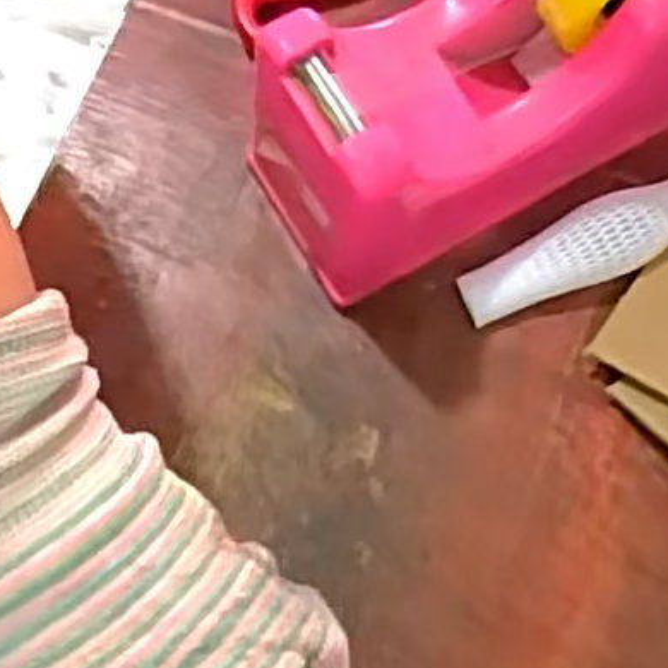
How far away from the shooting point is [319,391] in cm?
39.5

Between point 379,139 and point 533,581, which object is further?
point 533,581

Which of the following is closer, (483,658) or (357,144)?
(357,144)

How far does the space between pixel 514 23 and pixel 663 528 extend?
0.172 meters

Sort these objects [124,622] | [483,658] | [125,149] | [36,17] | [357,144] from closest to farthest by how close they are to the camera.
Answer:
[124,622], [357,144], [483,658], [125,149], [36,17]

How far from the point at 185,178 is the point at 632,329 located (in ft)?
0.540

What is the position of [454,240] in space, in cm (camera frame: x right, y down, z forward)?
(4.2, -3.3, 40.3)

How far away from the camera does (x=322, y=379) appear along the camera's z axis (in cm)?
39.7

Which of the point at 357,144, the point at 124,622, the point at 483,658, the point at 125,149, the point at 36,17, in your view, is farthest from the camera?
the point at 36,17

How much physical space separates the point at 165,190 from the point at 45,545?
196mm

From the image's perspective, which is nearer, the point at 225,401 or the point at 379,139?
the point at 379,139

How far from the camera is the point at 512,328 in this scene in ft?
1.316

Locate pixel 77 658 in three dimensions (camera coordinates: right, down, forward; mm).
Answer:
(-52, 66, 237)

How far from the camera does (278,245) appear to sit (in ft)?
1.334

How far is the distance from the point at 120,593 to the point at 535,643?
6.91 inches

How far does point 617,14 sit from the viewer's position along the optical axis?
0.336 metres

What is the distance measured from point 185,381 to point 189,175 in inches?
2.95

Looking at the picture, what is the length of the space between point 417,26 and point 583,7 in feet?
0.178

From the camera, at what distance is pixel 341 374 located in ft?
1.305

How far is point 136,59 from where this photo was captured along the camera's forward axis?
427mm

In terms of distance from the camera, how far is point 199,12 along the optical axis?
43.5 cm

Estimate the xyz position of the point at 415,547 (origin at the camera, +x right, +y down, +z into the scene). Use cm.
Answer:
(2.7, 7.0, 38.2)

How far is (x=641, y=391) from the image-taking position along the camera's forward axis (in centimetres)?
38.6
